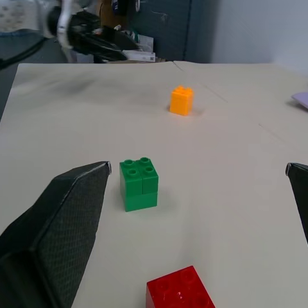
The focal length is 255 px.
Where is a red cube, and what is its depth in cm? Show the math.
Location: (179, 289)
Edges: (146, 286), (204, 286)
Apparent size = 204 - 146 = 58 px
Real size ≈ 3.3 cm
Depth = focal length × real size / apparent size = 255 × 3.3 / 58 = 14.5 cm
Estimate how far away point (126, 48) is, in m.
0.393
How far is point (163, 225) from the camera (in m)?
0.224
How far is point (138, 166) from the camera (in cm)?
23.5
